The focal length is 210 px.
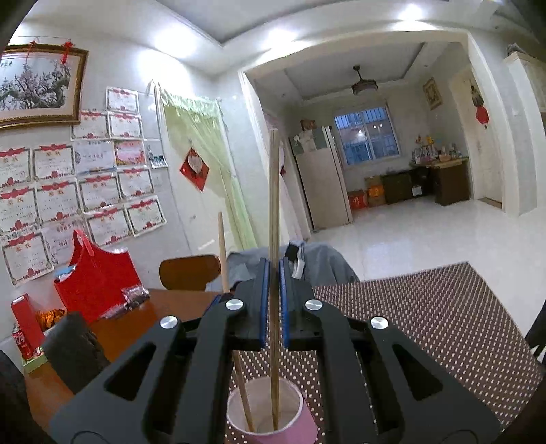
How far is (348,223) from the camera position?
11.484 feet

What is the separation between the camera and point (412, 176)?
3.601m

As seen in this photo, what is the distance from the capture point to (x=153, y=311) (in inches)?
23.60

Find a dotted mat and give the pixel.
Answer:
[443,324]

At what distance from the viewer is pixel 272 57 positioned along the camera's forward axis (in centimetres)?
190.2

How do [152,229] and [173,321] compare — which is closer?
[173,321]

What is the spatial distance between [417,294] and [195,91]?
2312 millimetres

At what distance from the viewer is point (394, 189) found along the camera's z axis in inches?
147.33

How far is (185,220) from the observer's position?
1474mm

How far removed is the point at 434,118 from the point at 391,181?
165.5cm

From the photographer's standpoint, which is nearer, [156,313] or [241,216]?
[156,313]

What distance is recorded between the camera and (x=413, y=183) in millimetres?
3609

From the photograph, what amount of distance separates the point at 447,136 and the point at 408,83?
1.427 m

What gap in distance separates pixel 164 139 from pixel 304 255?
1346 millimetres

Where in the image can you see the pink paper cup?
(269, 415)

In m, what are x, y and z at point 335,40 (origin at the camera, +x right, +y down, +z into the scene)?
(0.668, -1.846, 1.657)

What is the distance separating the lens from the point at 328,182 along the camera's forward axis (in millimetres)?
3479

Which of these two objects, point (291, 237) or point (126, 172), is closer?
point (126, 172)

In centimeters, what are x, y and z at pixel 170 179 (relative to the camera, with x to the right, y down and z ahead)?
(-74.9, -23.1, 138.9)
